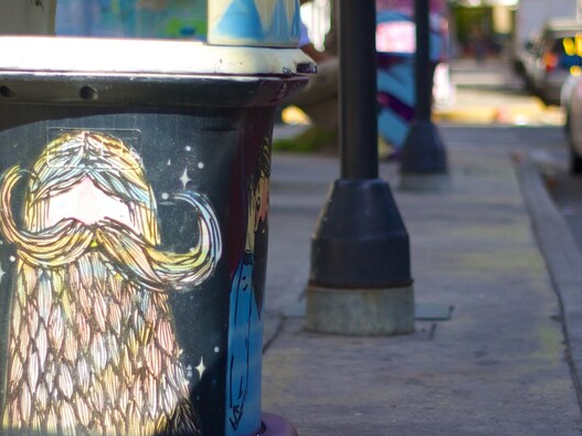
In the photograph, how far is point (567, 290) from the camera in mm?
7962

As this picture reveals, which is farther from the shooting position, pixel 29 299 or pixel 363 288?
pixel 363 288

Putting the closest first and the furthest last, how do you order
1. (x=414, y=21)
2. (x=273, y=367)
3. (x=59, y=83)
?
(x=59, y=83), (x=273, y=367), (x=414, y=21)

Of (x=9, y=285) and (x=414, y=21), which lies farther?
(x=414, y=21)

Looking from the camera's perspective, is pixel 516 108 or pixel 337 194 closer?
pixel 337 194

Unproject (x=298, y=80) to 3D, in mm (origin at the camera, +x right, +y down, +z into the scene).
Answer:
(20, -349, 4168)

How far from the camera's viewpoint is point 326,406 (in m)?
5.44

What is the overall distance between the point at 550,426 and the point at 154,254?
1.71m

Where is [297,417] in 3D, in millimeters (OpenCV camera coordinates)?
(22, 639, 5283)

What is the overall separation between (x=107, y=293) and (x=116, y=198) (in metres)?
0.23

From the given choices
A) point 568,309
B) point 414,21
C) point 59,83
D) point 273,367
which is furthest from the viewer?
point 414,21

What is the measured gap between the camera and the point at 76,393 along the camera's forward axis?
407 centimetres

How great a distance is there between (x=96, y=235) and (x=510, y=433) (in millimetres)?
1684

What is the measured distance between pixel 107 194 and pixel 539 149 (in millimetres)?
16326

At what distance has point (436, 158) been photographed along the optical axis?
553 inches

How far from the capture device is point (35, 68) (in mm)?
3915

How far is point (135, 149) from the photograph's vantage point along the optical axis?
398 cm

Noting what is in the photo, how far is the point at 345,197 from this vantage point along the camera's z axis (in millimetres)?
6704

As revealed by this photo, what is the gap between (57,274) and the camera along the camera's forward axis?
13.2 feet

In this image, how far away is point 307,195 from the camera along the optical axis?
12.6m

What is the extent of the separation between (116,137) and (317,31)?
75.4 ft

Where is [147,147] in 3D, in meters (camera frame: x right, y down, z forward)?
(-0.34, -0.17, 3.98)

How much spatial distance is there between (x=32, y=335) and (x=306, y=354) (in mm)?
2390
